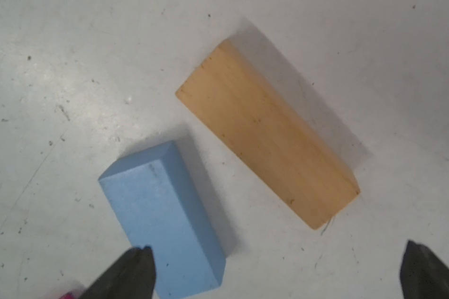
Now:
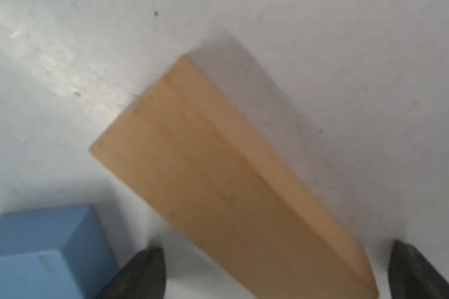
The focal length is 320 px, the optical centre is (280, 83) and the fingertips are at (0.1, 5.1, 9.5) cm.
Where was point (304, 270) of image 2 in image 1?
[307, 169]
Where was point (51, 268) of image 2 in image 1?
[157, 173]
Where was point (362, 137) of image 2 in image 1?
[340, 86]
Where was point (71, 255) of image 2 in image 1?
[166, 166]
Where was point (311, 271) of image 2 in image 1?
[312, 170]
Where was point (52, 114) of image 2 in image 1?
[146, 84]
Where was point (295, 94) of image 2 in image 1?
[294, 59]
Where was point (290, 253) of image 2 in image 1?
[297, 157]
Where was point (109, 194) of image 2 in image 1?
[186, 134]
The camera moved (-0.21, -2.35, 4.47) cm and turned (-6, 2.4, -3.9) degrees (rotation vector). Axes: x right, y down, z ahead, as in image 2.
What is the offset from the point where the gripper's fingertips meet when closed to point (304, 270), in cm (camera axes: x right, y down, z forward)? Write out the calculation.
In image 1: (307, 169)
Lens distortion: small
Corrected for the turn = (307, 169) rotated by (6, -2.4, 3.9) degrees = (288, 135)
Shift in y = 135 - 270 = -135 px
Pixels from centre = 135 - 83 = 52 px
Depth = (focal length * move down - pixels from centre * move ahead) / shift = (320 * (-2.35) - 52 * 4.47) / (-135) = (-752 - 232.44) / (-135) = -984.44 / (-135) = 7.3 cm
Right of the camera ~ 0.6 cm
Down from the camera ~ 4.0 cm
Offset = (right, down, depth) - fingertips = (0.6, 4.0, 7.3) - (0.1, 5.1, 9.5) = (0.5, -1.1, -2.2) cm
Between the fingers? no
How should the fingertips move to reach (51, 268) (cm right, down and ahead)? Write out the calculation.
In image 1: (157, 173)
Lens distortion: small
Corrected for the turn = (157, 173) rotated by (6, -2.4, 3.9) degrees = (140, 130)
Shift in y = 130 - 268 = -138 px
Pixels from centre = 130 - 83 = 47 px
Depth = (focal length * move down - pixels from centre * move ahead) / shift = (320 * (-2.35) - 47 * 4.47) / (-138) = (-752 - 210.09) / (-138) = -962.09 / (-138) = 7.0 cm
Right of the camera ~ -5.0 cm
Down from the camera ~ 3.8 cm
Offset = (right, down, depth) - fingertips = (-5.0, 3.8, 7.0) - (0.1, 5.1, 9.5) = (-5.1, -1.3, -2.5) cm
Between the fingers? no
